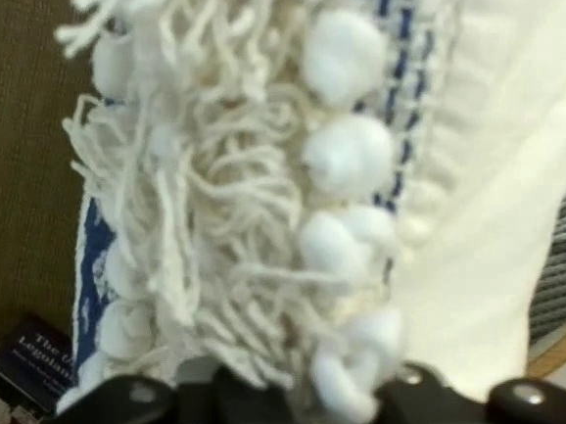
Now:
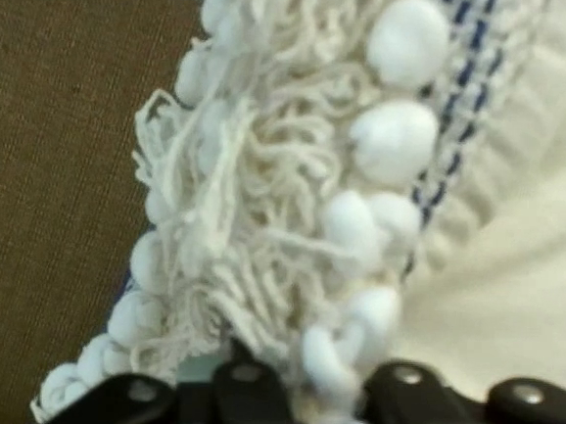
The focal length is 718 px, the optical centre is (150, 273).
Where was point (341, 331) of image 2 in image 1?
moved
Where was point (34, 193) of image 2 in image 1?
out of view
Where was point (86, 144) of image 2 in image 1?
[34, 30]
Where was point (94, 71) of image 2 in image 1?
out of view
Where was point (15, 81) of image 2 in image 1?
out of view
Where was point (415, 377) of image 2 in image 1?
on the gripper
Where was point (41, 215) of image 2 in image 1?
out of view
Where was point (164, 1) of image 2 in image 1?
out of view
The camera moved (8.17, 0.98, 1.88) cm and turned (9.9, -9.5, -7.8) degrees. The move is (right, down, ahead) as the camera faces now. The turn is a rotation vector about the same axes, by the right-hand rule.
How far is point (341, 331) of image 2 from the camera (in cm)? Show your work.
Same point in image 1: it moved, so can't triangulate
Depth by eye ≈ 13.2 cm
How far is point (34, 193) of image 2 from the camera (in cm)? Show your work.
Same point in image 1: out of view, so can't triangulate
Depth by eye ≈ 63.3 cm
